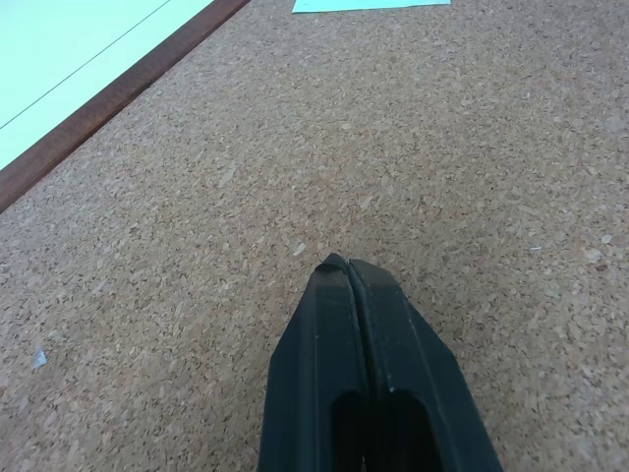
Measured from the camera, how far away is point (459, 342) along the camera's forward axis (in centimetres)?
9.1

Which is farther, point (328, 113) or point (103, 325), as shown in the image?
point (328, 113)

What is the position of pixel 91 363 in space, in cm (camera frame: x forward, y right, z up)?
(10.2, -6.0, -3.4)

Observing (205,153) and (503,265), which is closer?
(503,265)

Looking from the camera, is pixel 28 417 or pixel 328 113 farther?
pixel 328 113

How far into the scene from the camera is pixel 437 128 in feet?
0.43

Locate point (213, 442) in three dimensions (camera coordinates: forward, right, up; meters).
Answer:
(0.087, -0.023, -0.047)

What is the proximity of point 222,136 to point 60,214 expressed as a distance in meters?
0.06

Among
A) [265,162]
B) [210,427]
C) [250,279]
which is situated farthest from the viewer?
[265,162]

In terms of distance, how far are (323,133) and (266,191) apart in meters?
0.03

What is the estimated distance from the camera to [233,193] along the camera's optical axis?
0.13m

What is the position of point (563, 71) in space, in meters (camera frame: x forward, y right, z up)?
(0.139, 0.091, 0.060)

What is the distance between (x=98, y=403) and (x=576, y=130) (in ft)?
0.53

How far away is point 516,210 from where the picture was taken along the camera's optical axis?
0.11 meters

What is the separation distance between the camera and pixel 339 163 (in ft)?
0.42

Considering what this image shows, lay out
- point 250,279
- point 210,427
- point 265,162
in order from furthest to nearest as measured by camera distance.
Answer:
point 265,162, point 250,279, point 210,427

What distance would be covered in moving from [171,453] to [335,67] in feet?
0.48

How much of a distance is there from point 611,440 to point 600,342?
0.80 inches

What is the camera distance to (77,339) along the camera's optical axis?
10.7cm

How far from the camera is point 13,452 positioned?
0.09 metres

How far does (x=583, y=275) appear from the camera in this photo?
96 mm

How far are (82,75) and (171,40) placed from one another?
2.53 inches

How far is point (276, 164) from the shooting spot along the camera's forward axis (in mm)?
133
